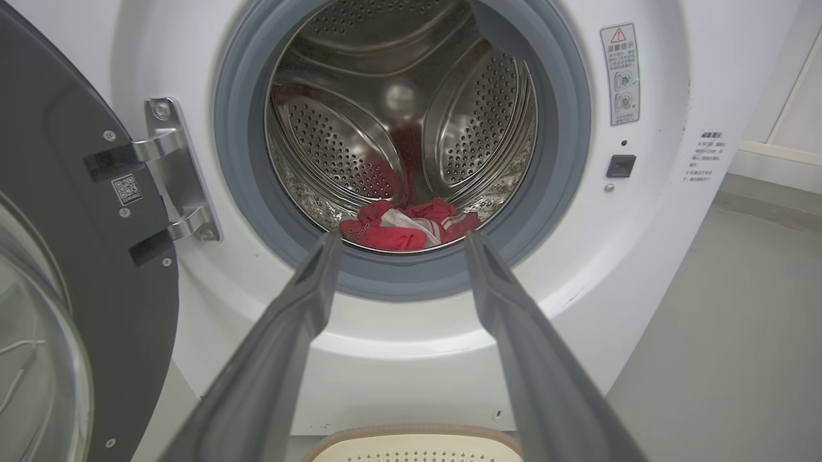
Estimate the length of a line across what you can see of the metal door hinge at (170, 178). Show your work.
True size ≈ 12.1 cm
Edges: (146, 100), (189, 235)
Size in pixels = √((189 - 146)² + (235 - 100)²) = 142 px
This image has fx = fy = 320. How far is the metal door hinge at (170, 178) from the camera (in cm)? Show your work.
Depth = focal length × true size / size in pixels = 320 × 12.1 / 142 = 27.3 cm
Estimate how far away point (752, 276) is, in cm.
85.9
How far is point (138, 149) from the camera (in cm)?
24.2
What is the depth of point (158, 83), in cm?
25.4
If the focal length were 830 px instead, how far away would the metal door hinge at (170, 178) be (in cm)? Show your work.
Depth = focal length × true size / size in pixels = 830 × 12.1 / 142 = 70.7 cm
